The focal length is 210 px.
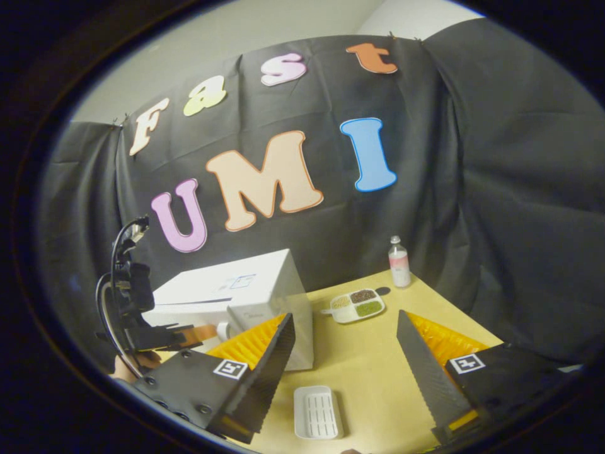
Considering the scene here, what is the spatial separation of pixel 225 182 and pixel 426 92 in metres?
0.896

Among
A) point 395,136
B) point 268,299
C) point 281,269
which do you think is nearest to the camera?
point 268,299

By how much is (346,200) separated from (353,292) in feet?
1.189

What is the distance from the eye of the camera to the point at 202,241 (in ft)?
2.469

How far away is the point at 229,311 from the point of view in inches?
12.04

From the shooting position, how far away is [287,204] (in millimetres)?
689

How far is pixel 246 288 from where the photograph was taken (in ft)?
1.206

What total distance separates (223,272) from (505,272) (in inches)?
38.98

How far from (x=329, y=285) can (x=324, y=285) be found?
0.020m

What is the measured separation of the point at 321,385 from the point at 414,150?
87.1cm

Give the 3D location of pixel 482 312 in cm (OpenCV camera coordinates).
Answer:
(81.7, 46.2, 57.3)

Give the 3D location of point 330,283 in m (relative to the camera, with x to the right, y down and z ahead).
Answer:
(0.103, 0.248, 0.746)

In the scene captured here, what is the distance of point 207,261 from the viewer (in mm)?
769

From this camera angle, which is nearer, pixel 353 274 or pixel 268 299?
pixel 268 299

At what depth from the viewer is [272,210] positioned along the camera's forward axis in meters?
0.695

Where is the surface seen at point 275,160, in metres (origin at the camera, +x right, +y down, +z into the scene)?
(-0.100, -0.257, 0.658)

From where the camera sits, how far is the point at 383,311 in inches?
19.30

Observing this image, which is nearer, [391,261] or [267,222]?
[391,261]

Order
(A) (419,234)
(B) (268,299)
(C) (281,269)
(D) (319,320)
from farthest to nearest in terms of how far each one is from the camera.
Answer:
(A) (419,234) > (D) (319,320) > (C) (281,269) > (B) (268,299)

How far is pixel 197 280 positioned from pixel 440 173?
0.939 m

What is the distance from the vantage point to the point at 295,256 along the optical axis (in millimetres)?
727

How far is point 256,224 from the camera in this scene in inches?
28.05
